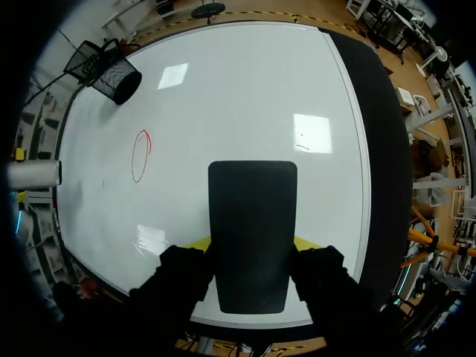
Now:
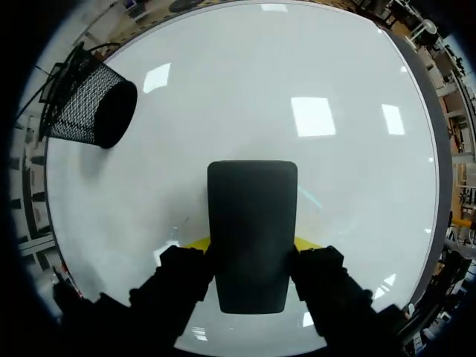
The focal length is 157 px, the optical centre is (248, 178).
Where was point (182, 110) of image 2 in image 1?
[157, 88]
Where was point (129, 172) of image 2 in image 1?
[126, 115]
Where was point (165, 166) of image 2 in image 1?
[143, 111]
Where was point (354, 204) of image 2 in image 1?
[226, 133]
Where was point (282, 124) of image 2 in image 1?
[194, 93]
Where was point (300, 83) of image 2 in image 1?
[212, 73]
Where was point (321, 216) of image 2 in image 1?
[201, 137]
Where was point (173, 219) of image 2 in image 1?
[137, 136]
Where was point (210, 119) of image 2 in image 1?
[166, 92]
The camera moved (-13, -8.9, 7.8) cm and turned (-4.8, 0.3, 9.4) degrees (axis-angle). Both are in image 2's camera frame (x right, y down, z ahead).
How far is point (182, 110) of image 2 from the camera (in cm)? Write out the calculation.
Match in image 1: (157, 88)
Lens distortion: too large to triangulate
Estimated depth ≈ 11.5 cm
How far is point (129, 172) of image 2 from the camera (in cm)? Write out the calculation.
Match in image 1: (126, 115)
Lens distortion: too large to triangulate
Estimated depth ≈ 11.9 cm
